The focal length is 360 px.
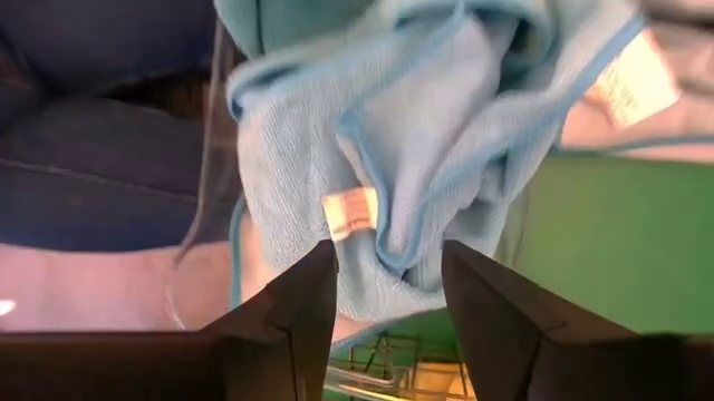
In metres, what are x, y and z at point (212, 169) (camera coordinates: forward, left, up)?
(0.217, 0.086, 0.019)

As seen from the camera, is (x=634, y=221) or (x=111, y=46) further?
(x=111, y=46)

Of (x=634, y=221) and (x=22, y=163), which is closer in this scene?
(x=634, y=221)

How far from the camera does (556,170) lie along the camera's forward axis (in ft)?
0.785

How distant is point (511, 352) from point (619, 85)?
0.225 metres

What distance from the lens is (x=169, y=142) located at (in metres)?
0.437

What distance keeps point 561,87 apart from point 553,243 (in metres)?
0.145

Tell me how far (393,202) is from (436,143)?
0.033m

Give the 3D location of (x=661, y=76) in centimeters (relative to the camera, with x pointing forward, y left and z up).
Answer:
(21.5, -18.4, 7.5)

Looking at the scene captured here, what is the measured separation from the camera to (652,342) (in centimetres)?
4.1

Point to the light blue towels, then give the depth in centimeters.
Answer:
(424,146), 16.2 centimeters

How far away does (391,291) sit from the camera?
0.172 m

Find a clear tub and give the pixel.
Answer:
(213, 167)

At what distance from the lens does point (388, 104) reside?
0.160 metres

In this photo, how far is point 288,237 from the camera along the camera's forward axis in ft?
0.577

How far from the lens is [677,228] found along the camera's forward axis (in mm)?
227

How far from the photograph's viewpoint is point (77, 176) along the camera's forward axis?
40.7cm

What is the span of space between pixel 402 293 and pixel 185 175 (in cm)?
35.0

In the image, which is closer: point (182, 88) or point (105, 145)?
point (105, 145)
